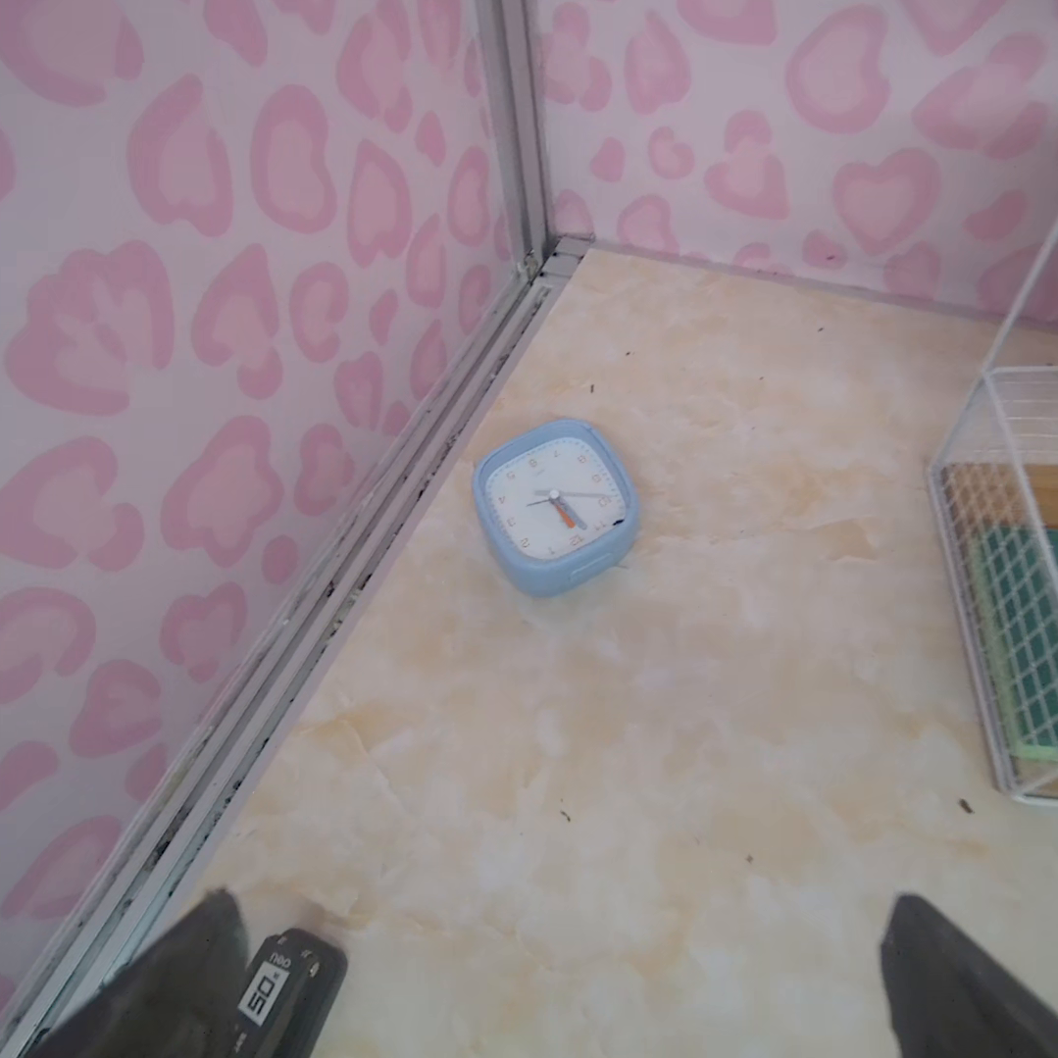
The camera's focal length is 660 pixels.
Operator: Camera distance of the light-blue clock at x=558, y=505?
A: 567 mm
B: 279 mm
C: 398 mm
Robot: C
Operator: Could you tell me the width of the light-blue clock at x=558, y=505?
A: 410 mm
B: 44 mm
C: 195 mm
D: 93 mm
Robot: D
